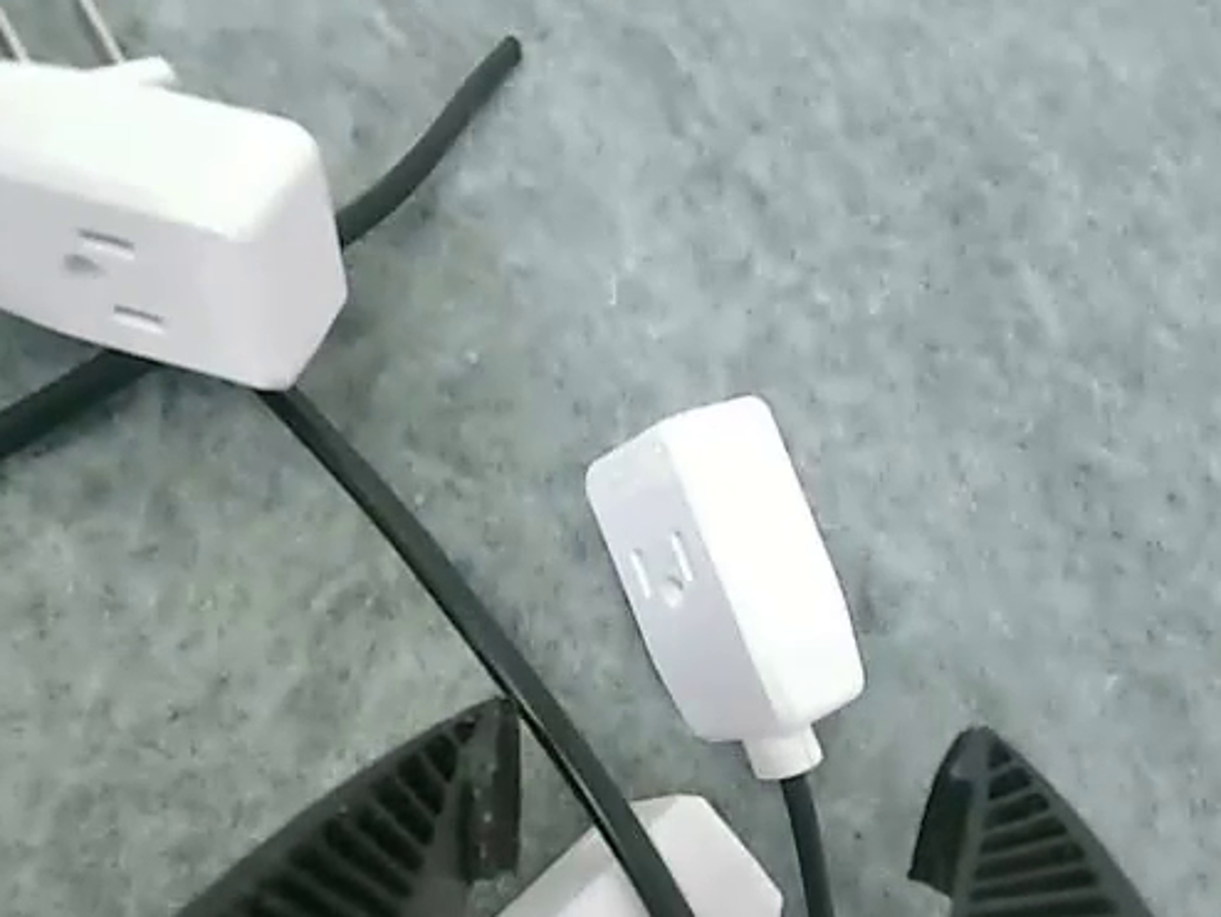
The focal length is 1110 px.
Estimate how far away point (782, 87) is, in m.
0.229
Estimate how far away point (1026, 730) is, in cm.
21.0
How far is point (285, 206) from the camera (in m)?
0.129
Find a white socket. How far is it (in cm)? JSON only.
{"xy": [727, 567], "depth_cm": 15.9}
